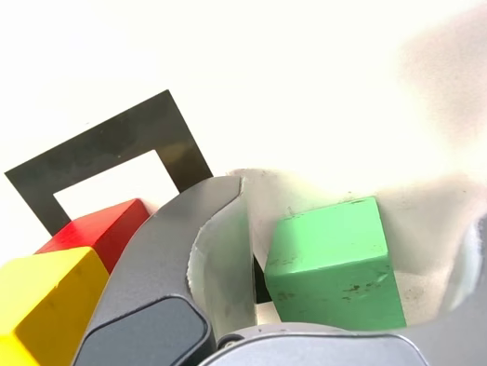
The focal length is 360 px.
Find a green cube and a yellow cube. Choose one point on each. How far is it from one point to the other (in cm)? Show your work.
Green cube: at (328, 273), depth ≈ 11.4 cm
Yellow cube: at (17, 329), depth ≈ 9.5 cm
Gap across the image ≈ 8.7 cm
Depth gap = 11.4 - 9.5 = 1.9 cm
Distance = √(gap across the image² + depth gap²) = √(8.7² + 1.9²) = 8.9 cm
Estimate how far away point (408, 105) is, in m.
0.121
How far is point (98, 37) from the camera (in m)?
0.132
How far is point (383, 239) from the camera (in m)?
0.114
